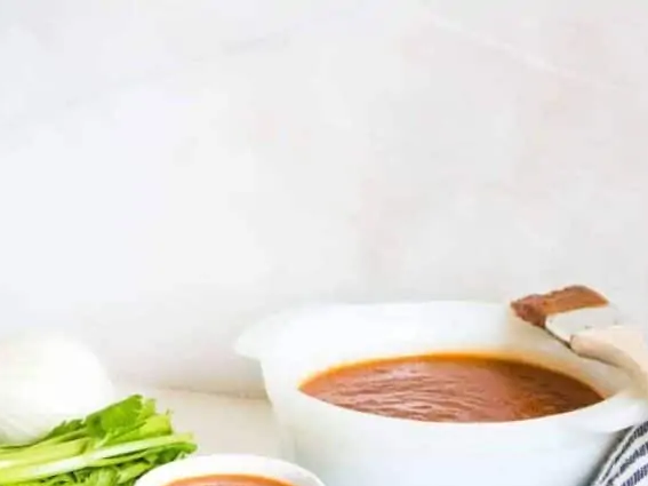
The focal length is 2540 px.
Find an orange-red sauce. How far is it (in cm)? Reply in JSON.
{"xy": [452, 388], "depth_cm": 128.5}
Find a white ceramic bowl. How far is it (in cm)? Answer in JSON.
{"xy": [439, 463], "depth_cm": 120.8}
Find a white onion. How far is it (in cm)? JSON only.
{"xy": [29, 387], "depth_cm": 130.9}
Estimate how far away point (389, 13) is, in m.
1.382
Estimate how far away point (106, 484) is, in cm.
125.0
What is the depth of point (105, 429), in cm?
126.4
